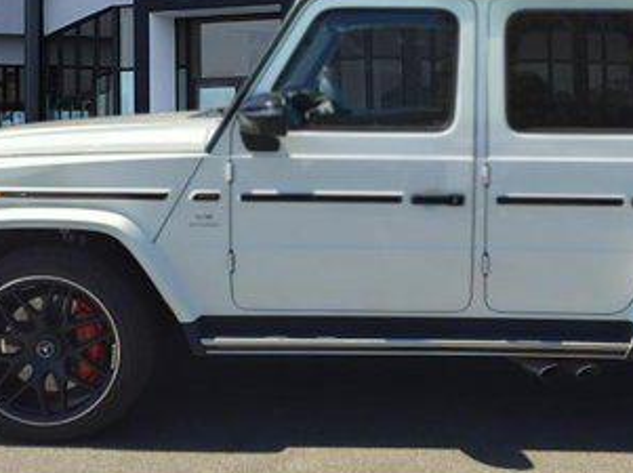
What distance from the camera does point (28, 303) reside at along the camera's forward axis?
13.7 ft

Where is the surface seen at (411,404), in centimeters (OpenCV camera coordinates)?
(49, 86, 463)

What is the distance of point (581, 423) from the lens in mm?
4266

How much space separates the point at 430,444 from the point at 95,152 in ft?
6.49

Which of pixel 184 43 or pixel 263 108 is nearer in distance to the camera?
pixel 263 108

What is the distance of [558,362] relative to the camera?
3.83 m

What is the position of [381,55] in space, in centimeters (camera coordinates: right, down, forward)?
(29, -80, 388)

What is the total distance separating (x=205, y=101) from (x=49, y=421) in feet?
40.5

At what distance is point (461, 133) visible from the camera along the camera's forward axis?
3817 mm

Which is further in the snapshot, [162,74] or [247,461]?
[162,74]

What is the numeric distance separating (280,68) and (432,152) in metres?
0.76

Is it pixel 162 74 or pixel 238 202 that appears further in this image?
pixel 162 74

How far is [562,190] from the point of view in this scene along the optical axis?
12.3 feet

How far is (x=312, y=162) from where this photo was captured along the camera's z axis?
3891 millimetres

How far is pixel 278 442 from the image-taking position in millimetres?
4152

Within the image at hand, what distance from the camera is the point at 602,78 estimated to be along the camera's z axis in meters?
3.77

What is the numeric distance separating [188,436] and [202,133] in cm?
139

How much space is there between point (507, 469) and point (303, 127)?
1.69 m

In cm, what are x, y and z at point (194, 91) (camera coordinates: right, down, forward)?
(-217, -262, 1629)

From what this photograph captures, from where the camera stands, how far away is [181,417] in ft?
14.9

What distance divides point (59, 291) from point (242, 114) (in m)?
1.14
